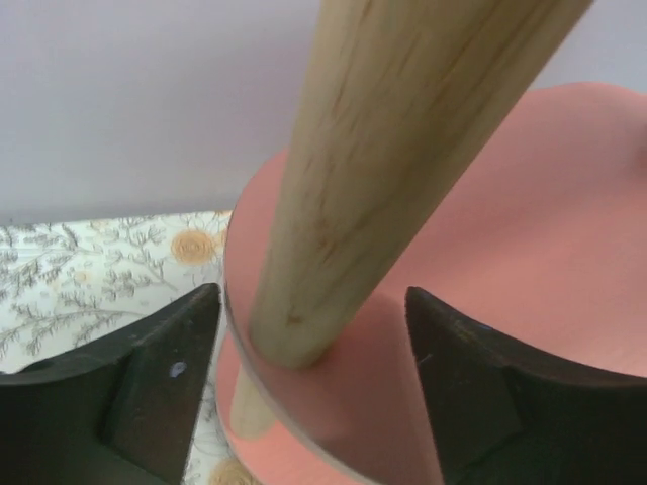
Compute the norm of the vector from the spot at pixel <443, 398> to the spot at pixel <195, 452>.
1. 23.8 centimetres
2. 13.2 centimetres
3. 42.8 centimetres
1
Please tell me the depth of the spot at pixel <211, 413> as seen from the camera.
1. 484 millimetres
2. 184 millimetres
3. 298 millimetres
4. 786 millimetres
3
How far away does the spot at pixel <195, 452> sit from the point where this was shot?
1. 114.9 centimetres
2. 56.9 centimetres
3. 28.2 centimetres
3
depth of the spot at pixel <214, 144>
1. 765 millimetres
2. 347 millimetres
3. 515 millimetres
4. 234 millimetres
2
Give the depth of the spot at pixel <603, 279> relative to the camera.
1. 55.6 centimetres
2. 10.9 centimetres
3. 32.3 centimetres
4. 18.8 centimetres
4
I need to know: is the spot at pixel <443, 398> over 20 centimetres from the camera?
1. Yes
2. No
2
